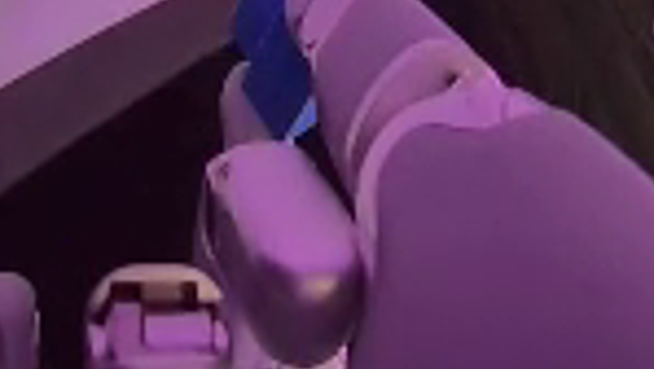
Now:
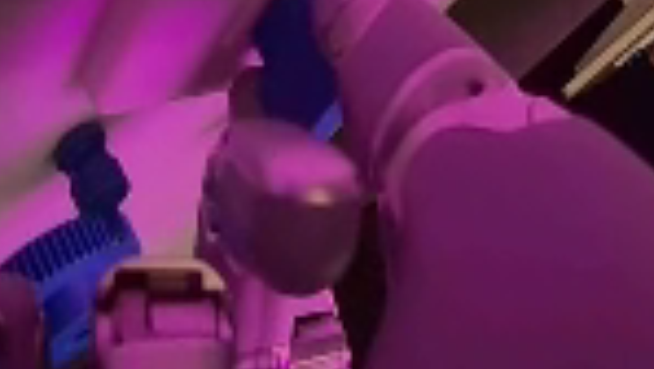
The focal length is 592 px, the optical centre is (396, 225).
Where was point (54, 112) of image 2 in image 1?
out of view
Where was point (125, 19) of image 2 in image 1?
out of view
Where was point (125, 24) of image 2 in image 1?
out of view
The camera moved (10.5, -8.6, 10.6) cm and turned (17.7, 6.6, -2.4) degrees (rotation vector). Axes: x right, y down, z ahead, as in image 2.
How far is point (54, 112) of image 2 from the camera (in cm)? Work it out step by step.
Same point in image 1: out of view, so can't triangulate
Estimated depth ~ 11.2 cm
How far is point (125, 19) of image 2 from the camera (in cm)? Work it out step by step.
Same point in image 1: out of view, so can't triangulate
Estimated depth ~ 10.1 cm
